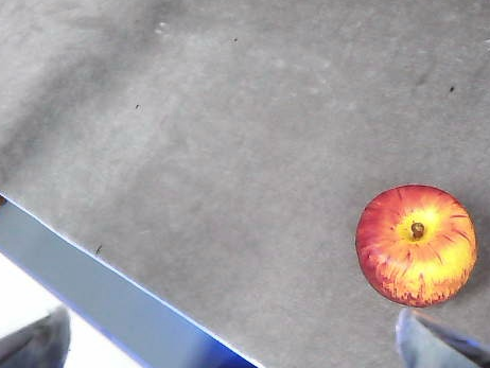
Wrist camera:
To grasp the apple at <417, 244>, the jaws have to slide right.
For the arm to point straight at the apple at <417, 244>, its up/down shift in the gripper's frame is 3.4 cm down.
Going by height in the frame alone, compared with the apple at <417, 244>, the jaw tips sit lower.
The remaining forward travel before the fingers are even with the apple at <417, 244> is 13.7 cm.
